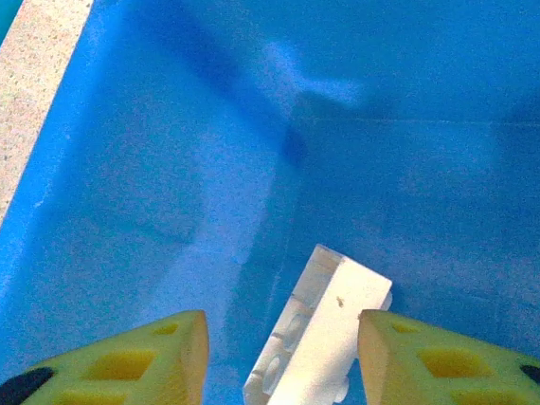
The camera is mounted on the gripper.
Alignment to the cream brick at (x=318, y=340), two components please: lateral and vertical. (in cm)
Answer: I'd say 1.1 centimeters right and 2.0 centimeters down.
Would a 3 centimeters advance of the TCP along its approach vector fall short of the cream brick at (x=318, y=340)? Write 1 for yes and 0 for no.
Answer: 0
